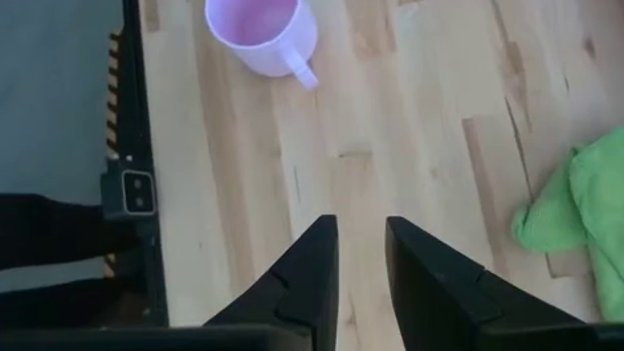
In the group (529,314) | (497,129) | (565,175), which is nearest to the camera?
(529,314)

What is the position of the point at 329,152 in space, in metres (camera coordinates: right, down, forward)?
(0.017, -0.023, 0.426)

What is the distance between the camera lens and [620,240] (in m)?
0.34

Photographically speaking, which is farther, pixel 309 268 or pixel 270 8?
pixel 270 8

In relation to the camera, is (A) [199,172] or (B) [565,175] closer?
(B) [565,175]

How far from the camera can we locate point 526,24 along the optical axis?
397 mm

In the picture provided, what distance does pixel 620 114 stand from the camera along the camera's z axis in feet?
1.21

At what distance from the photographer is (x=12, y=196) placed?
834 millimetres

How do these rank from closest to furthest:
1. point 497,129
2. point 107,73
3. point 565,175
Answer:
1. point 565,175
2. point 497,129
3. point 107,73

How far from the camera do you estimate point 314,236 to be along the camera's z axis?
0.299ft

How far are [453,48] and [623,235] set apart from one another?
0.22 m

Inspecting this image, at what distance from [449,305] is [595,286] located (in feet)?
1.21

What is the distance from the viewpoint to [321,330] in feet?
0.21

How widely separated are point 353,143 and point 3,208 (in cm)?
70.7

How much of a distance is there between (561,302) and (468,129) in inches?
6.73

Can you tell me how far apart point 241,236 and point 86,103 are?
1360 millimetres

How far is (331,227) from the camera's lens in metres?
0.10

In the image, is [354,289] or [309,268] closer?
[309,268]

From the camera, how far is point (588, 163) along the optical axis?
33.8 centimetres

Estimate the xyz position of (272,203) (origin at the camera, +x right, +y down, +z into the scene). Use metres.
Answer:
(-0.039, 0.027, 0.433)

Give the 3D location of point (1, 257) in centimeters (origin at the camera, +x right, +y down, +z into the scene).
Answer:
(-55.1, 14.6, 79.1)

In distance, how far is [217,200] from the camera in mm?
446

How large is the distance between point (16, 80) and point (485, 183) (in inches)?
71.02
